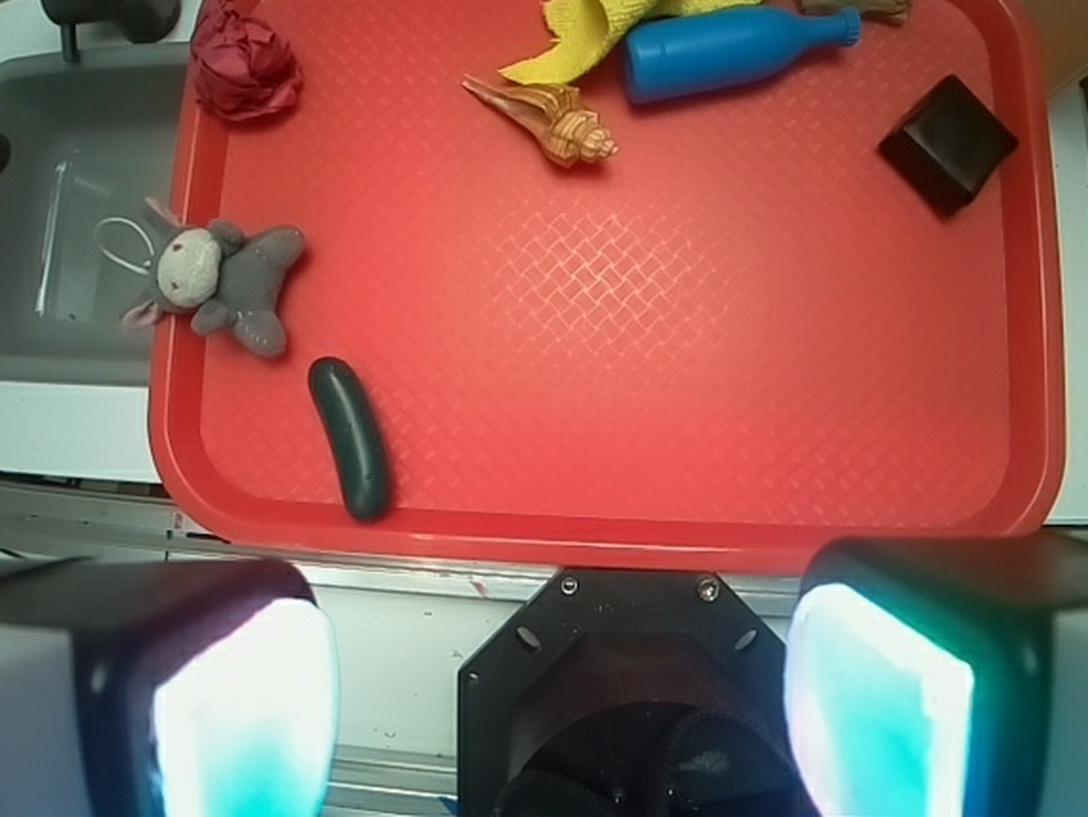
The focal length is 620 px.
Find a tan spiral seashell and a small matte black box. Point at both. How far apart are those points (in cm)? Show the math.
Tan spiral seashell: at (545, 119), depth ≈ 28.5 cm
Small matte black box: at (949, 142), depth ≈ 26.9 cm
Gap across the image ≈ 18.3 cm
Depth gap = 28.5 − 26.9 = 1.6 cm
Distance = √(gap across the image² + depth gap²) = √(18.3² + 1.6²) = 18.4 cm
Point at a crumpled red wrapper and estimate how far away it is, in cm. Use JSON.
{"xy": [244, 63], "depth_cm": 28.5}
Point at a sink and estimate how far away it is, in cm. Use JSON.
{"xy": [46, 193], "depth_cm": 32.8}
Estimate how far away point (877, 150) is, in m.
0.29
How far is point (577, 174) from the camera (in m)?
0.30
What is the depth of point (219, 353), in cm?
30.2
